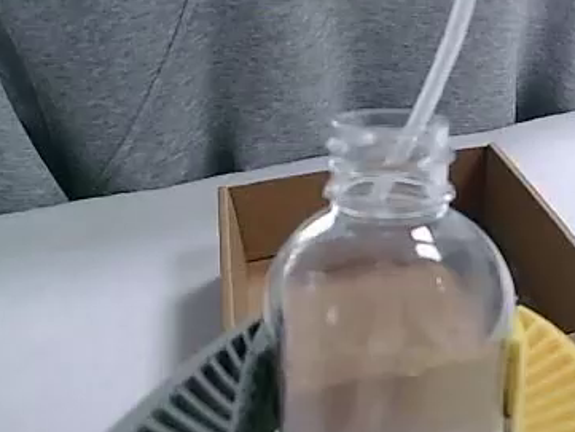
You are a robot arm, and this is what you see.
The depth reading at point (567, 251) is 29.2 cm.
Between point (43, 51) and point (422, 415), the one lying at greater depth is point (43, 51).
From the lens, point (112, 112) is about 45.0 cm away.
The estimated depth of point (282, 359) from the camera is 11.1 cm.
